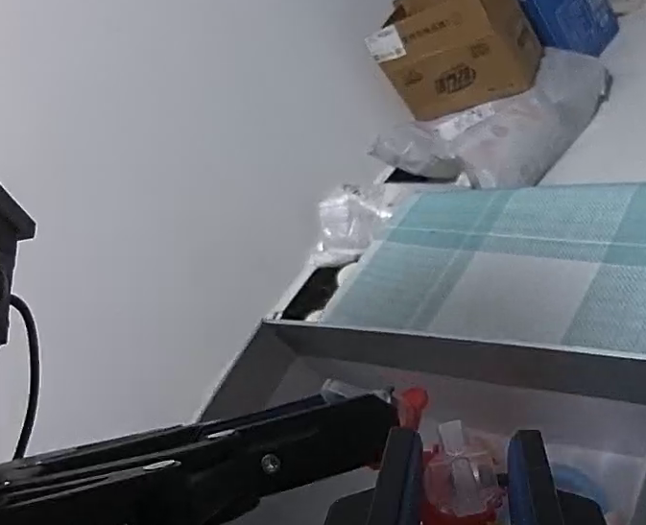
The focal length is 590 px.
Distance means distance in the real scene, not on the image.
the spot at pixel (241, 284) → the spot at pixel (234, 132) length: 27.7 centimetres.
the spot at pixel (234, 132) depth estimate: 105.9 centimetres.
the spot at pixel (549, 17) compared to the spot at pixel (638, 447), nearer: The spot at pixel (638, 447).
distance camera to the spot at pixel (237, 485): 12.7 centimetres.
